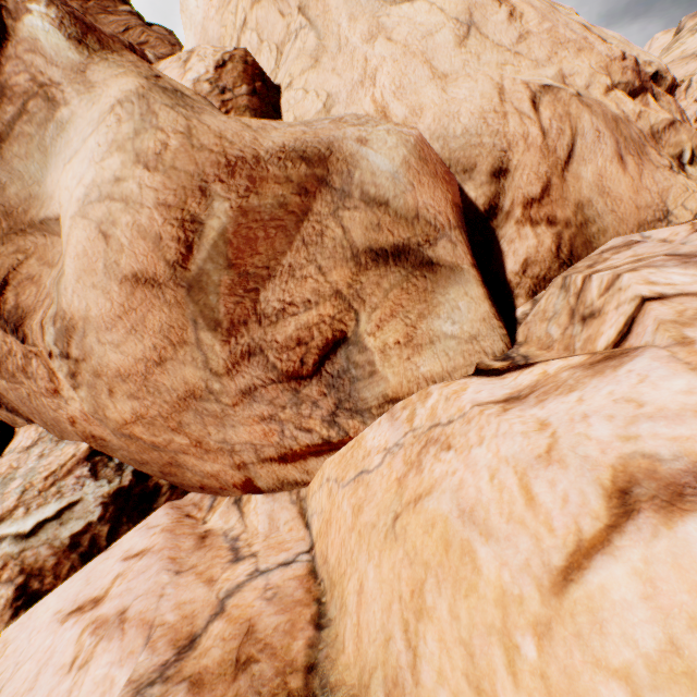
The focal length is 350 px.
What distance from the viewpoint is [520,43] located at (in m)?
8.73

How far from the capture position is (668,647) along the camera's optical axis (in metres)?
1.61

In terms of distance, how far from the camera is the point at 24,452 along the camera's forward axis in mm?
7176

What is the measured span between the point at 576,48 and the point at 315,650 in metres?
13.6

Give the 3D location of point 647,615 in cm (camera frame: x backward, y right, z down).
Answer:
(-171, 147, 131)

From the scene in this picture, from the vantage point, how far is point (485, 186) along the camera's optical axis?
7293 millimetres

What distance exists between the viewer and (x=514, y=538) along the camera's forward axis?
2.43 m

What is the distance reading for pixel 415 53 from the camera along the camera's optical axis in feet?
27.1

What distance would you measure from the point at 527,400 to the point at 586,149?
7073mm

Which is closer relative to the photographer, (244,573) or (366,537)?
(366,537)

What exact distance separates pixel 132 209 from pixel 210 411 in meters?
3.25

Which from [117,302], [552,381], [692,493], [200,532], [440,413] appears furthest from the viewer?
[200,532]

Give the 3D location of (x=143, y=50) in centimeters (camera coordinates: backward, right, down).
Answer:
(-1135, -669, -970)

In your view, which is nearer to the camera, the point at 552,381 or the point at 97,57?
the point at 552,381

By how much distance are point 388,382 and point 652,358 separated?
347 centimetres

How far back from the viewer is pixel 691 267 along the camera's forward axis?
3678 mm

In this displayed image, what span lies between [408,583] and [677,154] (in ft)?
39.6

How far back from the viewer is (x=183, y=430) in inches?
241

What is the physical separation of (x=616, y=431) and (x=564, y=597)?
42.2 inches

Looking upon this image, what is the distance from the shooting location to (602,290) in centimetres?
437

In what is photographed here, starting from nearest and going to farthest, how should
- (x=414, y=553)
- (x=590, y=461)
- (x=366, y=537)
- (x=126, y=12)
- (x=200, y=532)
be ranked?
(x=590, y=461)
(x=414, y=553)
(x=366, y=537)
(x=200, y=532)
(x=126, y=12)

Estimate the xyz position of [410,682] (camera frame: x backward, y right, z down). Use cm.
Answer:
(-261, 46, 250)

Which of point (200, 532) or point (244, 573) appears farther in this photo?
point (200, 532)
